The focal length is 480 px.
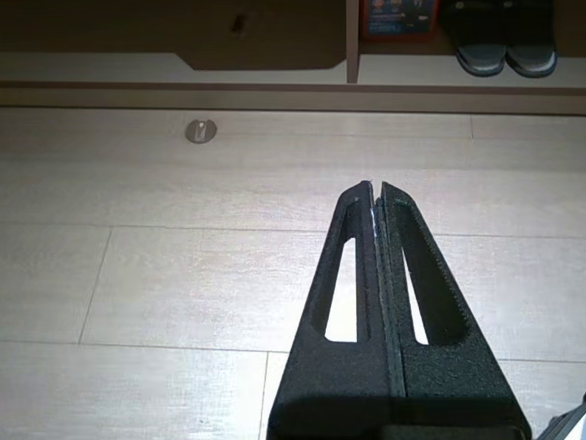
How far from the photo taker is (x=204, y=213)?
82.8cm

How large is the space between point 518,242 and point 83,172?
76.1cm

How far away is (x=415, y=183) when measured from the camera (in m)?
0.811

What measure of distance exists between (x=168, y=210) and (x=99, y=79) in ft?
0.924

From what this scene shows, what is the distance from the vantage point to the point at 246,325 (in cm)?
73.0

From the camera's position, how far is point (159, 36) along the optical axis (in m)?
0.930

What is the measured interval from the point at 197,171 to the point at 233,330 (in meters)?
0.300

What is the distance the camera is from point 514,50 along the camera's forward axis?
2.637 feet

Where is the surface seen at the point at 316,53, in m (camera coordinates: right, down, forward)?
(0.044, -0.302, 0.872)

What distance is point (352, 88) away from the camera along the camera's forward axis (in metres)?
0.841

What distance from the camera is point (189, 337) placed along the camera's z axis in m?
0.730

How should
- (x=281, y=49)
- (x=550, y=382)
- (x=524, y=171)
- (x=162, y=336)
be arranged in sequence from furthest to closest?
1. (x=281, y=49)
2. (x=524, y=171)
3. (x=162, y=336)
4. (x=550, y=382)

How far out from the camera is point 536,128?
838mm

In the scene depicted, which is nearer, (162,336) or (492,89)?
(162,336)

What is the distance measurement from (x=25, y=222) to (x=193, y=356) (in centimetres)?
39.4

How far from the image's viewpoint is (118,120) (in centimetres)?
93.8

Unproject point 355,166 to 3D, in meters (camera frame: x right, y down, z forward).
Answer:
(0.111, -0.095, 0.841)

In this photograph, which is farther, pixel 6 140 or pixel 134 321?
pixel 6 140

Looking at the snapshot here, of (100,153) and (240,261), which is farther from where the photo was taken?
(100,153)

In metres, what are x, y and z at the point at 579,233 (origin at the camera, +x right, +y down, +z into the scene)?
(0.466, 0.022, 0.741)

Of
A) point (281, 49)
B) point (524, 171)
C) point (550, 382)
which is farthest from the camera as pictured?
point (281, 49)

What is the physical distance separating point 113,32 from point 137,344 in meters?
0.595

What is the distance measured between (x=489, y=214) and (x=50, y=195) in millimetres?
758
